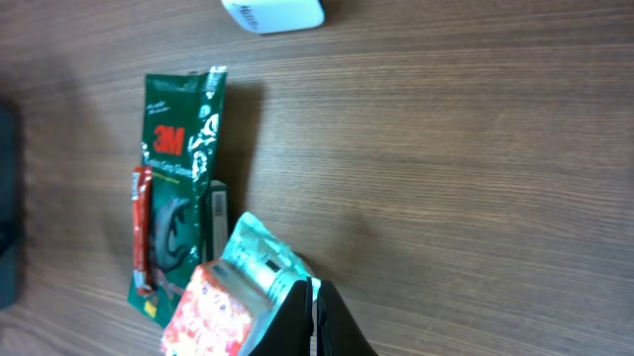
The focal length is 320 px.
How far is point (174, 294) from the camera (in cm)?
34.1
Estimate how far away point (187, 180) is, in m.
0.32
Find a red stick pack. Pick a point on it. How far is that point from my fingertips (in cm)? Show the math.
Where the fingertips would meet: pixel (313, 295), depth ≈ 9.5 cm
Red stick pack: pixel (142, 174), depth ≈ 37.2 cm
Ahead = object depth - fingertip depth = 37.2 - 9.5 = 27.7 cm
Right of the fingertips ≈ -19.9 cm
Down from the fingertips ≈ -3.8 cm
Total distance = sqrt(ahead^2 + right^2 + down^2) = sqrt(27.7^2 + (-19.9)^2 + (-3.8)^2) = 34.3 cm
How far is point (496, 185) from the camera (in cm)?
26.4
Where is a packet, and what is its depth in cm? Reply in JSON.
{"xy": [183, 97], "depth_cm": 34.2}
